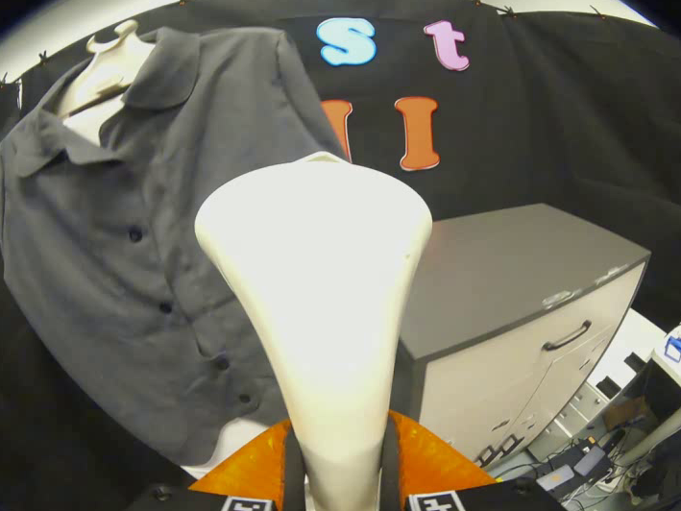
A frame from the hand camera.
pixel of the dark grey shirt: column 132, row 250
